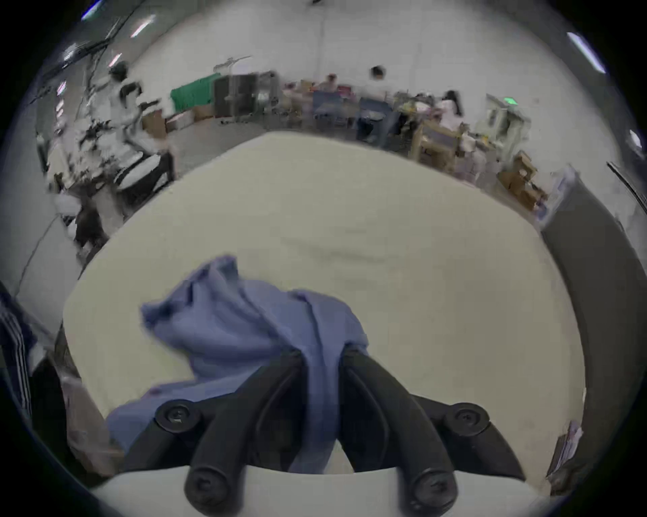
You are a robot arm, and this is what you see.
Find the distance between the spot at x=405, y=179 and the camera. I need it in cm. 78.9 cm.
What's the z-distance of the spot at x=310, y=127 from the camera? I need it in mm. 3188 mm.
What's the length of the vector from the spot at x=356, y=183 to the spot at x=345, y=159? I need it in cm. 28.4 cm.
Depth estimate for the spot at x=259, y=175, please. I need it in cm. 65.5 cm.
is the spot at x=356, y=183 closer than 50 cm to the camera No.
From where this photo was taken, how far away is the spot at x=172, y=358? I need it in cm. 22.3 cm.
